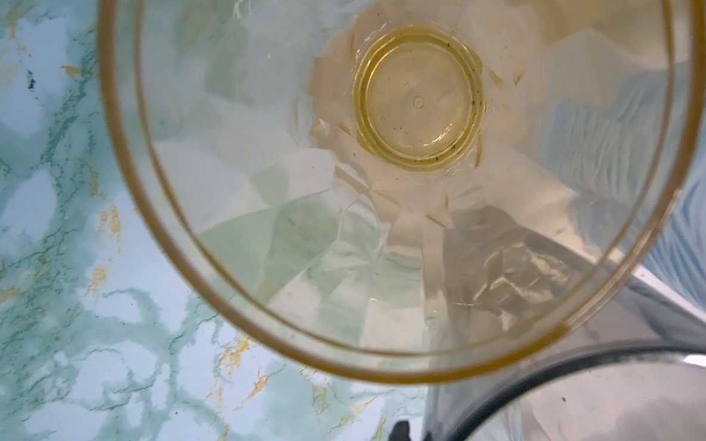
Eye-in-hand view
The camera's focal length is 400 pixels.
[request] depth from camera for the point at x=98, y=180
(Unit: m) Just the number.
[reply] 0.227
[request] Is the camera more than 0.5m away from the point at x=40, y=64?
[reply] Nope.
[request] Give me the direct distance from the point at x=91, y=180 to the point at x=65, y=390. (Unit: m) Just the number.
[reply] 0.124
